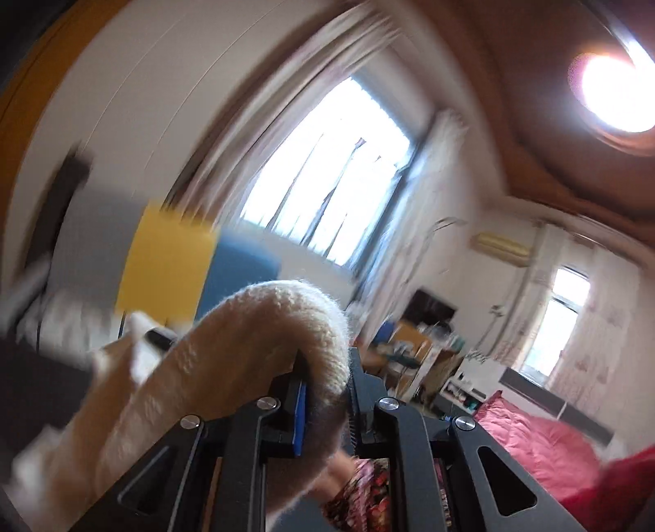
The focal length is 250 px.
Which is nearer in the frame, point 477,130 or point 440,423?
point 440,423

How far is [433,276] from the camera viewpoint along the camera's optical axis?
2553 millimetres

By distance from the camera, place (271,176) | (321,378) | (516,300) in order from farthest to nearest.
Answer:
(516,300) → (271,176) → (321,378)

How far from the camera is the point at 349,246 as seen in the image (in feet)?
6.41

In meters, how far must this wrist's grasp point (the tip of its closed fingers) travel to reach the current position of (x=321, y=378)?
0.03

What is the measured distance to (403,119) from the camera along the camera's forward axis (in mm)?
1597

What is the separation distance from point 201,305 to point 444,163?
206.6 centimetres

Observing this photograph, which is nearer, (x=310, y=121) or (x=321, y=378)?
(x=321, y=378)

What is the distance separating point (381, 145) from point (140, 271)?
6.012 feet

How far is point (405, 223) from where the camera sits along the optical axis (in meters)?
1.79

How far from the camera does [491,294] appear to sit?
104.59 inches

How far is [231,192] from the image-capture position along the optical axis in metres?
1.07

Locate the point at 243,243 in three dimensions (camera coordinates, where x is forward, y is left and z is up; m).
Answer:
(1.164, 0.405, 0.211)

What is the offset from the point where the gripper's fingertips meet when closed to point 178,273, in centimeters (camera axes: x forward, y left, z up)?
(81.8, 63.6, 9.0)

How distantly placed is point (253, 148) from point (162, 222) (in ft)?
1.79

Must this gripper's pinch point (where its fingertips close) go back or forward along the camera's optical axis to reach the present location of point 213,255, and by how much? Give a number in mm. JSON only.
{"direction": "forward", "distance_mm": 916}

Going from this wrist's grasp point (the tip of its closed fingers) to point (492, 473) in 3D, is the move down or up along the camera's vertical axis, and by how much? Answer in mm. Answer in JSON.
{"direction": "down", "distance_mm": 20}

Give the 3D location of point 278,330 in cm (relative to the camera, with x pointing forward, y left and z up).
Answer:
(11.4, 2.2, -2.0)

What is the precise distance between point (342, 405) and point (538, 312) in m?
3.21

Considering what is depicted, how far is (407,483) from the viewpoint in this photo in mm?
45

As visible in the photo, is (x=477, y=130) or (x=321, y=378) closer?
(x=321, y=378)

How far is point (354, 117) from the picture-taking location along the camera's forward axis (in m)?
1.50

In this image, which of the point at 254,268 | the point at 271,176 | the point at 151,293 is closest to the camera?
the point at 151,293

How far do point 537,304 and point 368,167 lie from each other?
246.1 cm

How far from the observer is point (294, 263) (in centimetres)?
161.6

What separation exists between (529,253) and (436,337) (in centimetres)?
165.8

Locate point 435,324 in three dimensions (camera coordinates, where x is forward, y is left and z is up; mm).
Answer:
(2485, -1158, -403)
